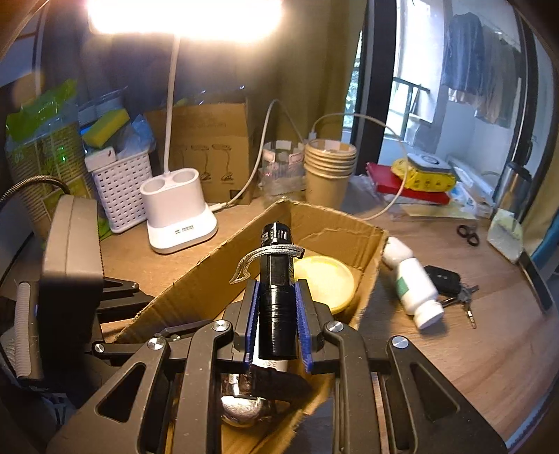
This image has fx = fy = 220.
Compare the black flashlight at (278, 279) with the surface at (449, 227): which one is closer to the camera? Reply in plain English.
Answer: The black flashlight at (278, 279) sits closer.
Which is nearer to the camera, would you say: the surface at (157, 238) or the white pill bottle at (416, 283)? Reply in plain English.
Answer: Pretty sure it's the white pill bottle at (416, 283).
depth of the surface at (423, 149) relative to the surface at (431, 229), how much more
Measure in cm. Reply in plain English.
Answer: I'd say 138.6 cm.
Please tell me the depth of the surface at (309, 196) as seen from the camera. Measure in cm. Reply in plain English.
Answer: It's about 31.4 cm away.
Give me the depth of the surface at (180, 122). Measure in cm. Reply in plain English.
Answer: Somewhere near 25.9 cm.
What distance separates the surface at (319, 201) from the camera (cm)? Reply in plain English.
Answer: Approximately 30.7 cm.
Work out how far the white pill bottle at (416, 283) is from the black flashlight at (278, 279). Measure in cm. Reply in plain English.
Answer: 16.5 cm or so.
